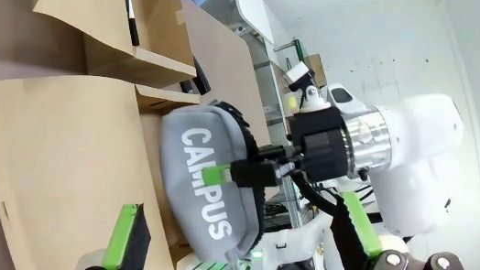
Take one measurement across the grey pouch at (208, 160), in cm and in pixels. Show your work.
Real span ≈ 20.5 cm
Edges: (200, 105), (225, 261)
Apparent span = √((225 - 200)² + (261 - 105)²) = 158 px
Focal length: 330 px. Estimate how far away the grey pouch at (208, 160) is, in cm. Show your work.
Depth = focal length · real span / apparent span = 330 · 20.5 / 158 = 42.8 cm
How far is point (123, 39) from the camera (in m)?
0.388
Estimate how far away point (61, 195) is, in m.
0.265
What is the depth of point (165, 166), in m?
0.422
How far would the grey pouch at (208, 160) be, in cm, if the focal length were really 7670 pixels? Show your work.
Depth = focal length · real span / apparent span = 7670 · 20.5 / 158 = 995.2 cm
